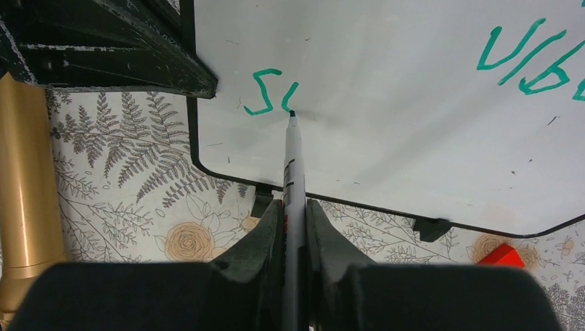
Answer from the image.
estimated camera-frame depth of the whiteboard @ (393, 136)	7.3 inches
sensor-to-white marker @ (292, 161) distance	5.9 inches
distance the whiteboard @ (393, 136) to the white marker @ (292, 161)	2.8 inches
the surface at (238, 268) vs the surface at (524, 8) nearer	the surface at (238, 268)
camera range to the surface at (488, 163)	7.7 inches
